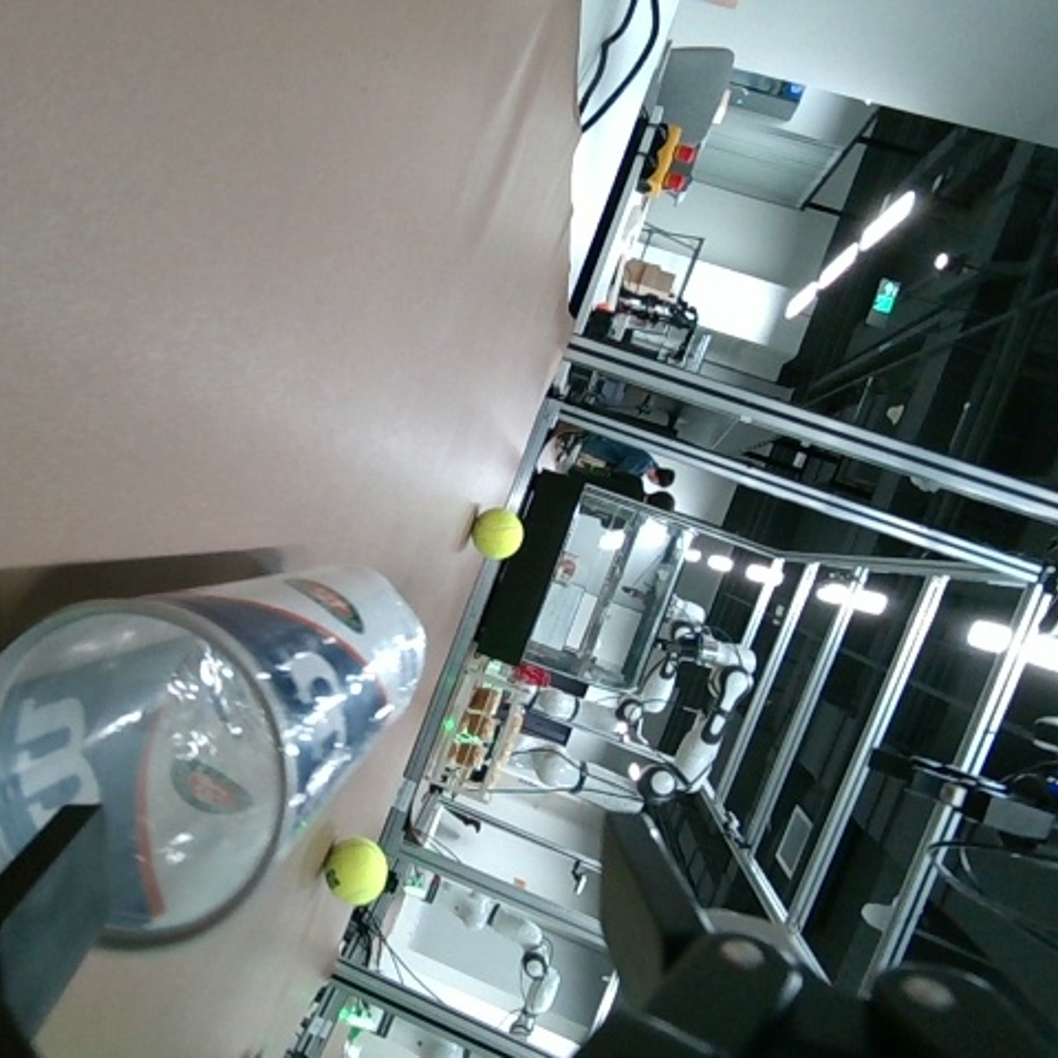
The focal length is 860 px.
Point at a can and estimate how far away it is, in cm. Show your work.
Location: (210, 715)
Opposite edges: (56, 615), (306, 824)
Size in pixels = sqrt((306 - 56)^2 + (824 - 615)^2) = 326 px
True size: about 7.3 cm
Distance from the camera = focal length * true size / size in pixels = 860 * 7.3 / 326 = 19.3 cm
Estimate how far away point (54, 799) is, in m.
0.202
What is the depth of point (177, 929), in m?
0.182
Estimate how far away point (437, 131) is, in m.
0.365
